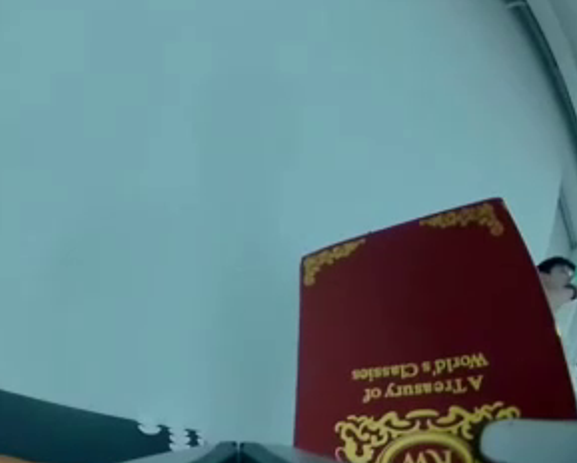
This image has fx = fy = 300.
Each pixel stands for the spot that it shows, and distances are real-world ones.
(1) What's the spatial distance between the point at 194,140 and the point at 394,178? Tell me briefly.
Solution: About 51.1cm.
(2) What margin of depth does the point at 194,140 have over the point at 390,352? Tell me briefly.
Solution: Something like 34.1cm.
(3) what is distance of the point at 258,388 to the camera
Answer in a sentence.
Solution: It's 60.4cm away.
